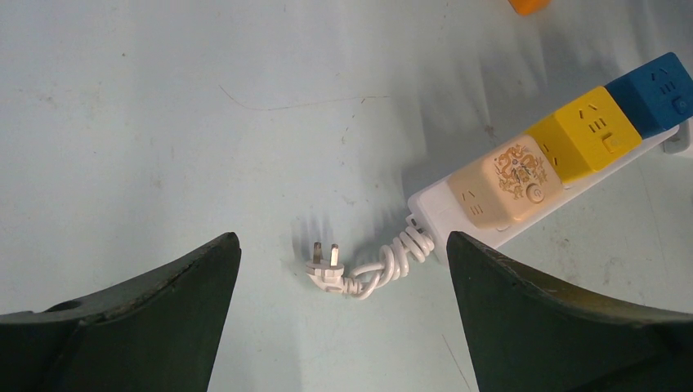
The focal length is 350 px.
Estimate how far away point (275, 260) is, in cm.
31.3
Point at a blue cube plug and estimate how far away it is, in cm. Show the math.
Pixel: (650, 93)
Opposite edges: (640, 67), (671, 126)
Span in the image = √((671 - 640)² + (126 - 67)²) = 67 px
Actual span ≈ 5.7 cm
Distance = focal length × actual span / span in the image = 350 × 5.7 / 67 = 29.8 cm
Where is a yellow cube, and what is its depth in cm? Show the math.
Pixel: (585, 135)
Opposite edges: (564, 106), (604, 167)
Span in the image = √((604 - 564)² + (167 - 106)²) = 73 px
Actual span ≈ 5.7 cm
Distance = focal length × actual span / span in the image = 350 × 5.7 / 73 = 27.3 cm
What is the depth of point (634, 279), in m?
0.363
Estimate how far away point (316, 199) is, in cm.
32.8
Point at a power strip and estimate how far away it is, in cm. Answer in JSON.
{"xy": [439, 218], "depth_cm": 31.0}
